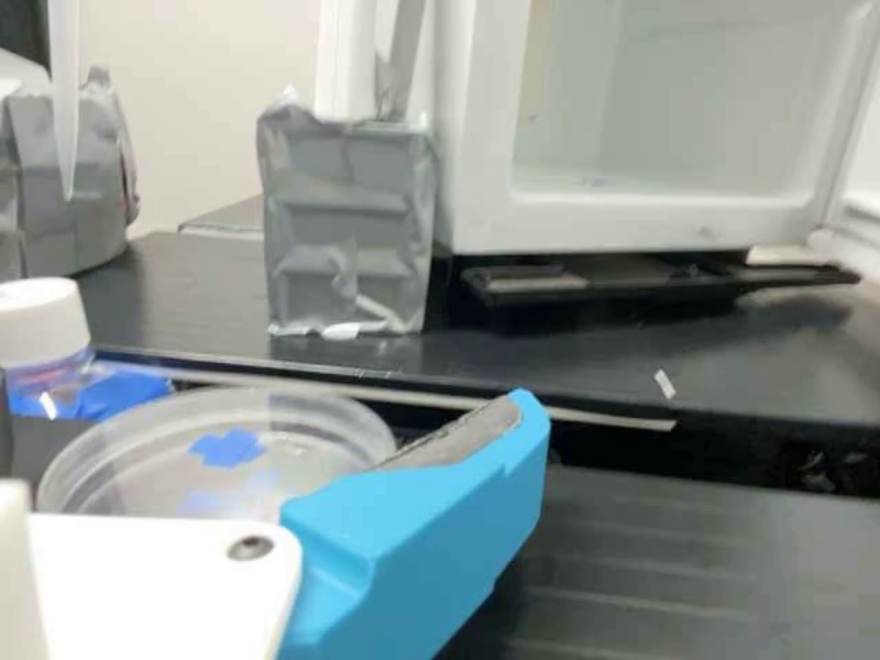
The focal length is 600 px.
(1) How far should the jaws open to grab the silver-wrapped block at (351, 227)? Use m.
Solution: 0.089 metres
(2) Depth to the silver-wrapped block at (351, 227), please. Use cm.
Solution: 32.2 centimetres
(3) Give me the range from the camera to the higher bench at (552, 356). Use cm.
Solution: 32.7 centimetres
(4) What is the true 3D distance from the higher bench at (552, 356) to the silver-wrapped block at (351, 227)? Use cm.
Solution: 12.9 centimetres
